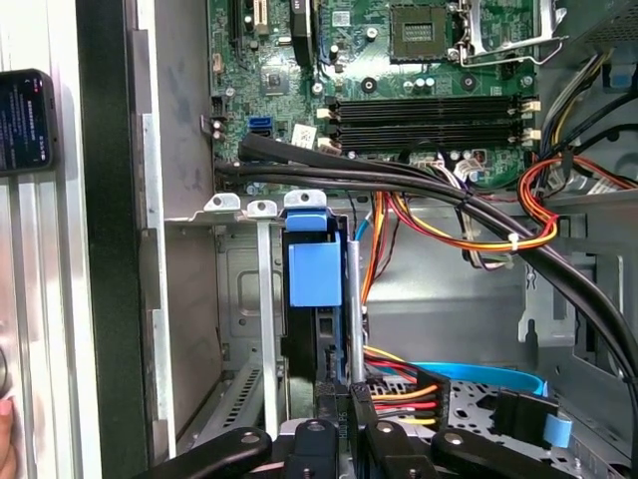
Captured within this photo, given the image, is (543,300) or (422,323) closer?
(543,300)

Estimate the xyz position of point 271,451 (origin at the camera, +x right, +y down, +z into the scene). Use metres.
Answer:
(-0.013, 0.056, 0.106)

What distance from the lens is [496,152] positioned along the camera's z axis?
29.8 centimetres

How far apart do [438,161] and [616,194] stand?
108 millimetres

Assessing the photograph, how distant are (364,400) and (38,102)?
33.6 centimetres

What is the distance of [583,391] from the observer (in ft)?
0.830

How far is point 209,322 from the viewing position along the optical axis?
0.288 m

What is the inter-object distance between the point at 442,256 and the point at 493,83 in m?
0.138

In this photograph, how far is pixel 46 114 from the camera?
1.010 feet

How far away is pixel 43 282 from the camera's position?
0.328 m

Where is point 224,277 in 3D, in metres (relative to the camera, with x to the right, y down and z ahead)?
(-0.076, 0.027, 0.319)

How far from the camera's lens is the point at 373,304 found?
1.053ft

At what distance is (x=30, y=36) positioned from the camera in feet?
1.041

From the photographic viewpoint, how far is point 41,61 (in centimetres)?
31.7

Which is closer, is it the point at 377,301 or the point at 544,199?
the point at 544,199

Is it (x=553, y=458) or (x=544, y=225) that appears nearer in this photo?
(x=553, y=458)

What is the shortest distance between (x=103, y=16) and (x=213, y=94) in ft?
0.518
